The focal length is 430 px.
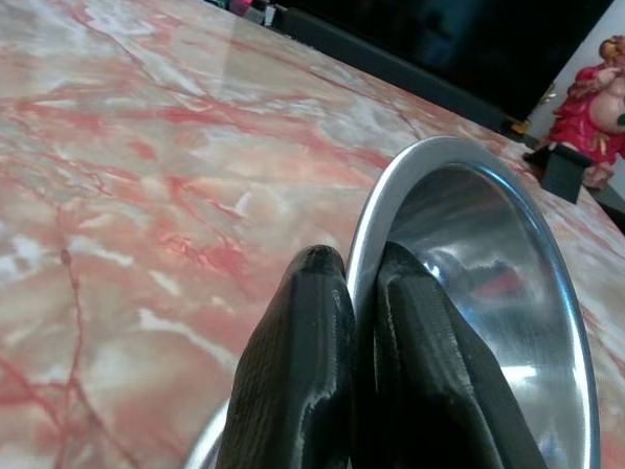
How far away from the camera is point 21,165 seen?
0.277 m

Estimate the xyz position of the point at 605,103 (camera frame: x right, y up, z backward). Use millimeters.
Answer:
(927, 416, -1316)

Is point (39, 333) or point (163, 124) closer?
point (39, 333)

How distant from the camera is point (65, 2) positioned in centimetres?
51.5

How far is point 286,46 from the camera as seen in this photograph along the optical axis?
0.720 m

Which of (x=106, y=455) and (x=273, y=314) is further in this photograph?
(x=106, y=455)

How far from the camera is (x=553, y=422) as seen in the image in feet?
0.509

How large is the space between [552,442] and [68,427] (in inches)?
7.42

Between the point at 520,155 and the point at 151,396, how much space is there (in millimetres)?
743

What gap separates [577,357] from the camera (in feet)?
0.524

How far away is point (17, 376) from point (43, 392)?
1.4cm

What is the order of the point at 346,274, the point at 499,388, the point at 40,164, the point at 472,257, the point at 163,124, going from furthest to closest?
the point at 163,124, the point at 40,164, the point at 472,257, the point at 346,274, the point at 499,388

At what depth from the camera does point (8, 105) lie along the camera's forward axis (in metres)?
0.322

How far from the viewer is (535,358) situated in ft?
0.539

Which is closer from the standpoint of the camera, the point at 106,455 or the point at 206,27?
the point at 106,455

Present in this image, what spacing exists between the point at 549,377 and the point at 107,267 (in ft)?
0.738

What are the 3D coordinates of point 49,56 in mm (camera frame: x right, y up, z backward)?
(-249, 169, -402)

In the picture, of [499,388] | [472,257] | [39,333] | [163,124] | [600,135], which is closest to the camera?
[499,388]

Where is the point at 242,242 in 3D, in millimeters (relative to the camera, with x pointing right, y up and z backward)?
(-49, -5, -298)

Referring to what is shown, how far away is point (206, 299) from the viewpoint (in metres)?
0.250

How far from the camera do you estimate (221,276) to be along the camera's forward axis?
10.54 inches

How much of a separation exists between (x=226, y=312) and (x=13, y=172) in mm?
166

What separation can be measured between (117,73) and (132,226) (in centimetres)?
23.1
